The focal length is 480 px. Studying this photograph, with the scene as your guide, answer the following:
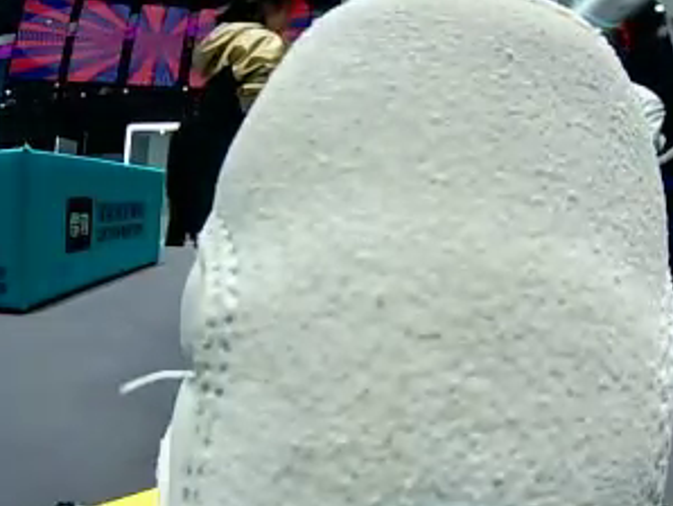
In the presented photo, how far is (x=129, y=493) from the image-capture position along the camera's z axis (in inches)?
5.55

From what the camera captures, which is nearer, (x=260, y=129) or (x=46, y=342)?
(x=260, y=129)

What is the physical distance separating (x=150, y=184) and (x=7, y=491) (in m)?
0.568

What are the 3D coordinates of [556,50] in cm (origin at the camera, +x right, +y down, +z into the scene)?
(2.9, -2.8, 5.6)

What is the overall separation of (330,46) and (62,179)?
1.446 feet

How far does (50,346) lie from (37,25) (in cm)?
596.5

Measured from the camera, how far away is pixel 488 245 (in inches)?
1.93

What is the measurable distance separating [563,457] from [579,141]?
3.7 cm

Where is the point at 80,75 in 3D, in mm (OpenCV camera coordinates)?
(-2990, -2111, 4710)

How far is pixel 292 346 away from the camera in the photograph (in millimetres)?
48

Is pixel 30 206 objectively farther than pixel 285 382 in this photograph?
Yes

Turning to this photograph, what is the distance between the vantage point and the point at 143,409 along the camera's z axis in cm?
21.0

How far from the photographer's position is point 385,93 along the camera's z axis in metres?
0.055

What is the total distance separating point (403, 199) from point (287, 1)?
1.543 meters

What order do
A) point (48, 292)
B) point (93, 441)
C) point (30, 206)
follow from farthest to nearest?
point (48, 292) > point (30, 206) > point (93, 441)

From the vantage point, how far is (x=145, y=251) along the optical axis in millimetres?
649

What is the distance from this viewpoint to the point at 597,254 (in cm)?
4.9

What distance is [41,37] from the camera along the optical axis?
4.407m

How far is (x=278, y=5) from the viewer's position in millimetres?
1356

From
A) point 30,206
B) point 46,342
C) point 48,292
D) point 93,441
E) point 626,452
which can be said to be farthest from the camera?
point 48,292

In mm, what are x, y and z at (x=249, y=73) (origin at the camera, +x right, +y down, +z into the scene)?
(-257, -517, 1297)

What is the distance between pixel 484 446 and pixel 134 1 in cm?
625.8

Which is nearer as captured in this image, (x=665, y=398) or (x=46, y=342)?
(x=665, y=398)
